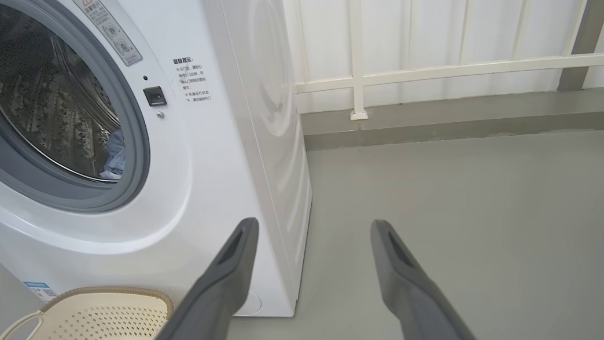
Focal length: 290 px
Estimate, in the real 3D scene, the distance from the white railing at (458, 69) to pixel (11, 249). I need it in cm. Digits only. 133.0
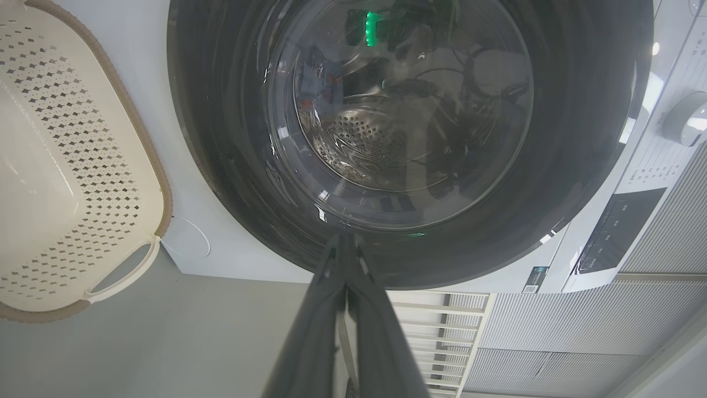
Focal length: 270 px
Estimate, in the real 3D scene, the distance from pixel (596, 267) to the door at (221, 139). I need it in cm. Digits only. 52.9
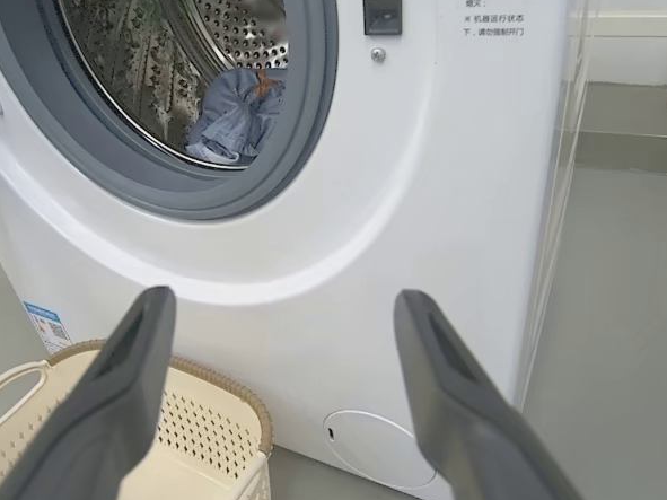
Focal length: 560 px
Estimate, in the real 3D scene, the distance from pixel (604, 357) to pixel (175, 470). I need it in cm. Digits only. 49.6
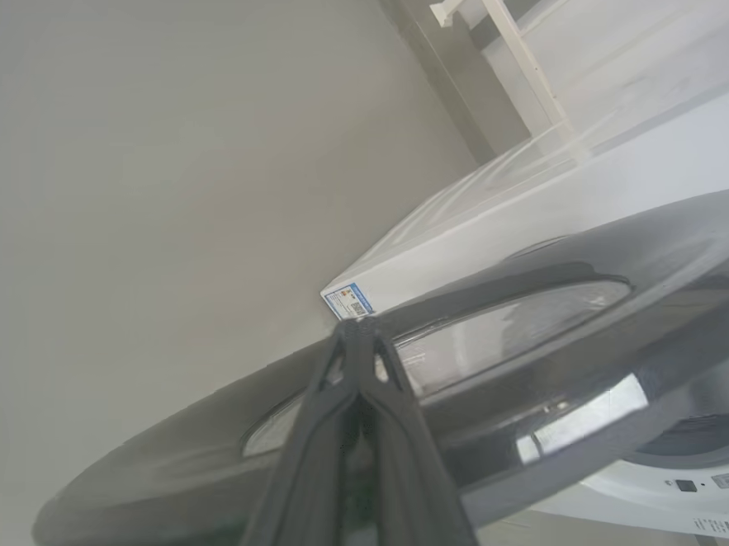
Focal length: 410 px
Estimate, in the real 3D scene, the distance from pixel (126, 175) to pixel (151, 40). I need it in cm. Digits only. 26.3
